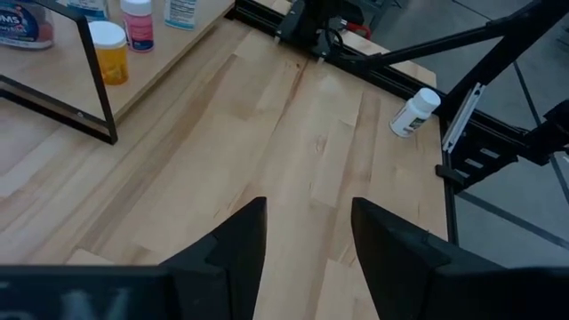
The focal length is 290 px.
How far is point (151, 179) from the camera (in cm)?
37.4
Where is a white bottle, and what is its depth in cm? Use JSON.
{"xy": [421, 105], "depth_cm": 52.7}
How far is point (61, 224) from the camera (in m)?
0.313
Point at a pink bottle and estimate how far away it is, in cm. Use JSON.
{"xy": [137, 35], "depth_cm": 40.6}
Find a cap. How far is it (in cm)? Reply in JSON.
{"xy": [108, 34], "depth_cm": 33.9}
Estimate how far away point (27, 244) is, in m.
0.294
